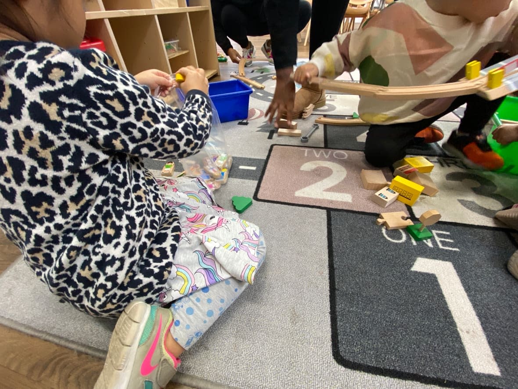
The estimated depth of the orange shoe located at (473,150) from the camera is 802 mm.
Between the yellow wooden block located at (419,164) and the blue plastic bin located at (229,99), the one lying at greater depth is the blue plastic bin.
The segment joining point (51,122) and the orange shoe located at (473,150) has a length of 929 mm.
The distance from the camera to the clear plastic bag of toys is 806 mm.
